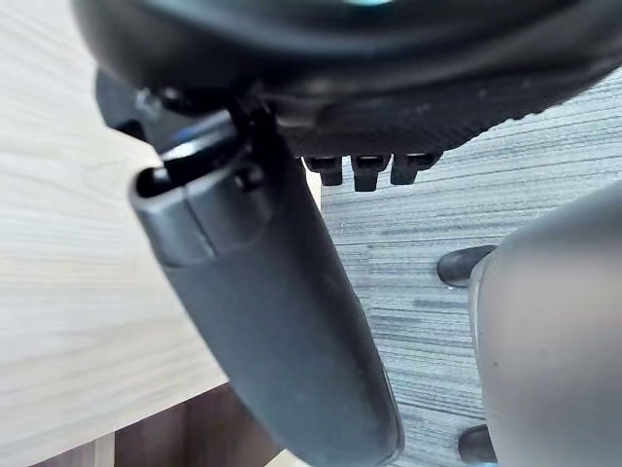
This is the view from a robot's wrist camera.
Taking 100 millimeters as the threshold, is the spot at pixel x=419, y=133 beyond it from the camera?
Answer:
no
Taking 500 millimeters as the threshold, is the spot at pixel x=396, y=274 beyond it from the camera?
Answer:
yes
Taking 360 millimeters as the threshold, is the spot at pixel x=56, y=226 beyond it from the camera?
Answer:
no
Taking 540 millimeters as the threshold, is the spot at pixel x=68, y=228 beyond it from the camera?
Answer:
no
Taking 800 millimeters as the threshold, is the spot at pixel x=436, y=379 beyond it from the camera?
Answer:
no
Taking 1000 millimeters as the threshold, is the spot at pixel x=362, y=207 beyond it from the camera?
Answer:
no
